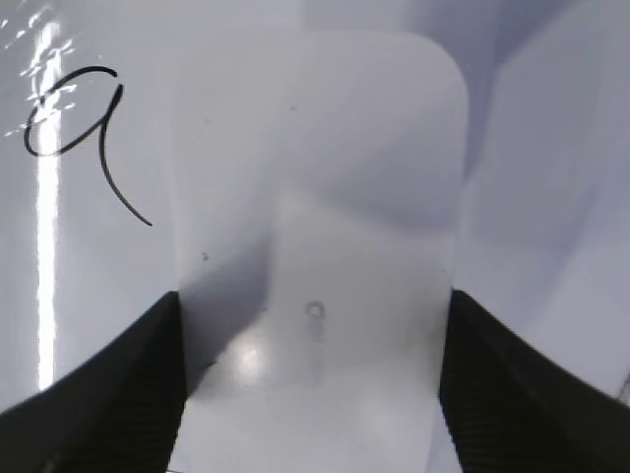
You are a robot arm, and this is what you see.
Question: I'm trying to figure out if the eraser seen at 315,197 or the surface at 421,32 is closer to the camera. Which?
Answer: the eraser seen at 315,197

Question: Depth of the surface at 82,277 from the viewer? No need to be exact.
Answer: ~23 centimetres

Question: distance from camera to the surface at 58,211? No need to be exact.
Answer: ~22 centimetres

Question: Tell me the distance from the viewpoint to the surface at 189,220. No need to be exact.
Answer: ~11 centimetres

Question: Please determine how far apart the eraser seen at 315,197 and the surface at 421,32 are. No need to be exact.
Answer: ~11 centimetres

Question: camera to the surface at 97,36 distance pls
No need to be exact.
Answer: ~20 centimetres

